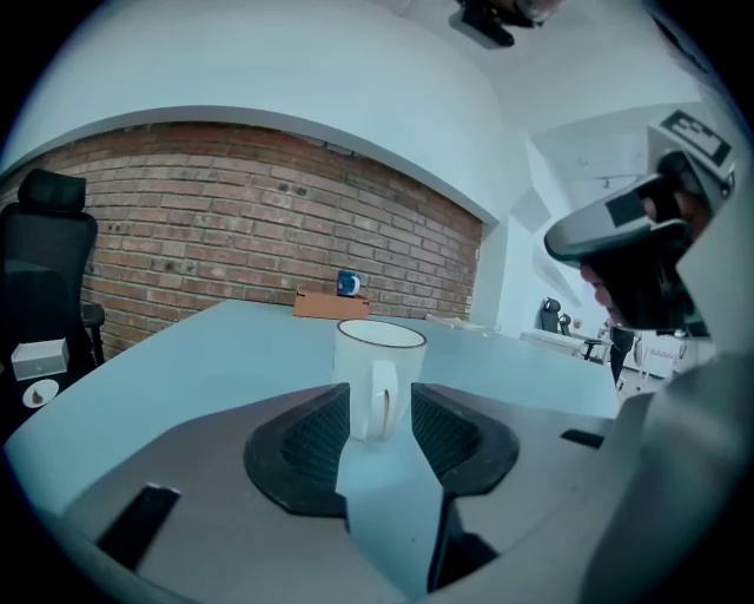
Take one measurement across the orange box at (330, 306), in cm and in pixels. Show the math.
Physical size ≈ 23.1 cm
Edges: (294, 303), (367, 309)
Size in the image = √((367 - 294)² + (309 - 303)²) = 73 px
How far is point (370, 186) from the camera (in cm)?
69.2
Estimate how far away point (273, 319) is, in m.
0.430
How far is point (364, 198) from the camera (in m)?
0.690
